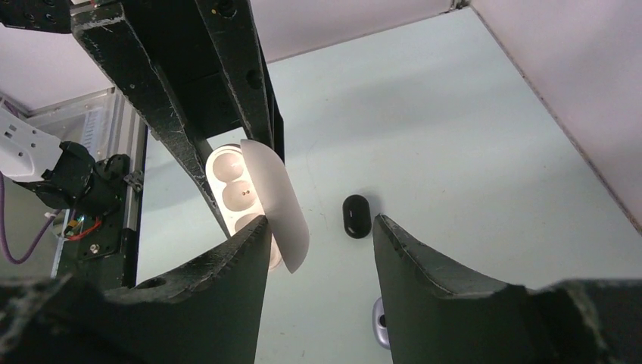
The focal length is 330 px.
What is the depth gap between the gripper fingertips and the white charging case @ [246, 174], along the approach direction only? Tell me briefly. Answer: 2 cm more.
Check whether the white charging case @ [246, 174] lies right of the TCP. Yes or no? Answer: no
